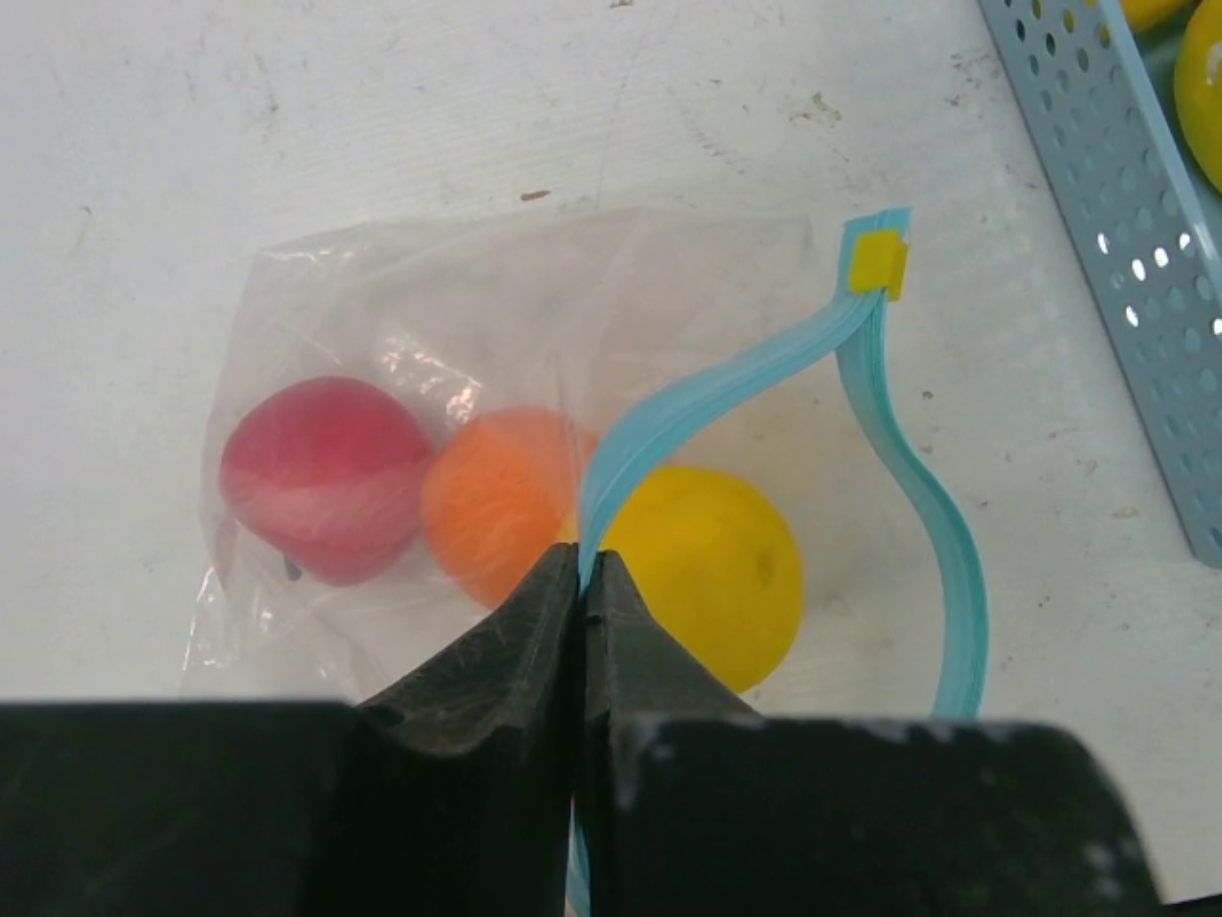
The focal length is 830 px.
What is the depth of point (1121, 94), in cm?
26.3
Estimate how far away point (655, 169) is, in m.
0.350
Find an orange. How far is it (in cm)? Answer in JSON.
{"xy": [505, 472], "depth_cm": 26.4}
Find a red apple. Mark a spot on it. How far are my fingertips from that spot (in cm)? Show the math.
Where the fingertips would meet: pixel (587, 563), depth ≈ 14.9 cm
Red apple: pixel (325, 457), depth ≈ 28.0 cm
Ahead = object depth - fingertip depth = 28.0 - 14.9 = 13.1 cm
Right of the fingertips ≈ -9.3 cm
Down from the fingertips ≈ -2.1 cm
Straight-line distance = sqrt(ahead^2 + right^2 + down^2) = sqrt(13.1^2 + (-9.3)^2 + (-2.1)^2) = 16.2 cm
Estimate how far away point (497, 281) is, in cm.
35.3
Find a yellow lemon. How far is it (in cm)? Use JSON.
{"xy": [701, 539], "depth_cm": 23.2}
